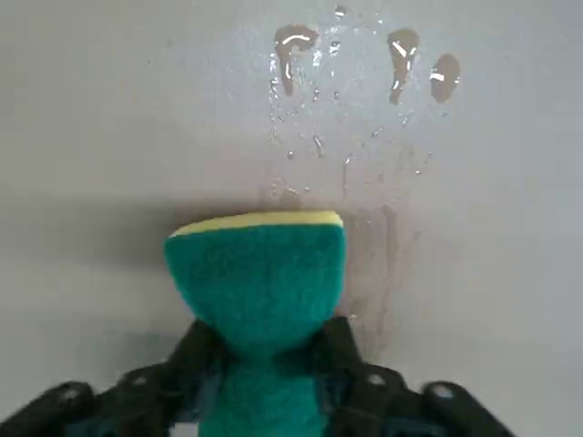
(1) Depth of the sponge located at <255, 278> from the viewer in cm? Round it. Return JSON.
Solution: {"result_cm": 13}
(2) Along the viewing direction, how far away is the surface at <444, 297> in cm? Round it. Return JSON.
Solution: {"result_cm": 17}
(3) How far from the camera would you say the surface at <381, 291> is in cm? Round it. Return JSON.
Solution: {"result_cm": 17}
(4) what is distance of the surface at <160, 291> to the camera
(in cm) Round it. Return JSON.
Solution: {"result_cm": 16}
(5) What depth does the camera see the surface at <266, 65> at in cm? Round it. Return JSON.
Solution: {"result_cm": 15}
